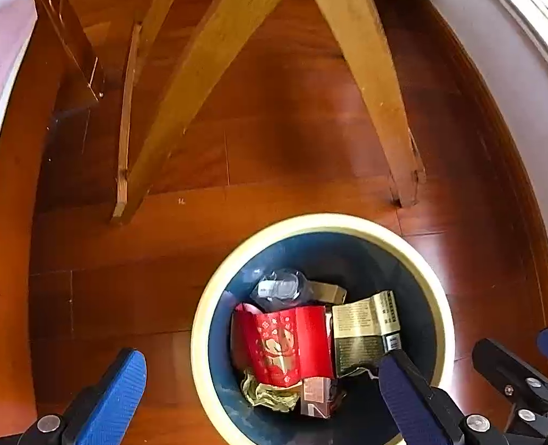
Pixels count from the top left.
What is the depth value of the spot at <80, 192>? Report lengths in cm. No need to be exact.
Answer: 58
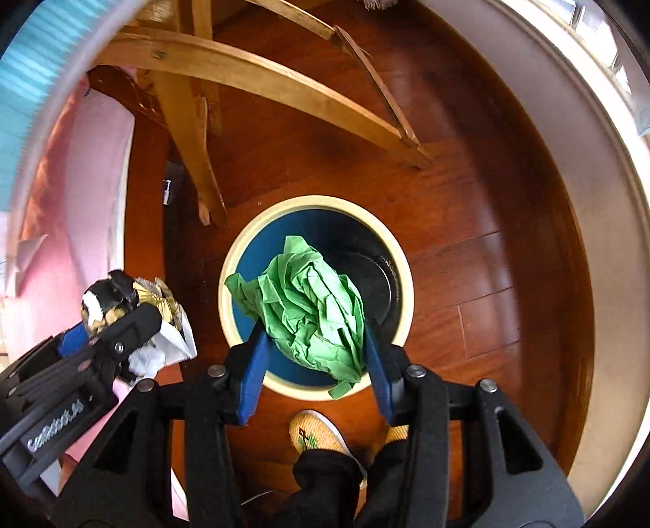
What is the depth value of the spot at <511, 269>? Report lengths in cm. No need to be exact.
Answer: 40
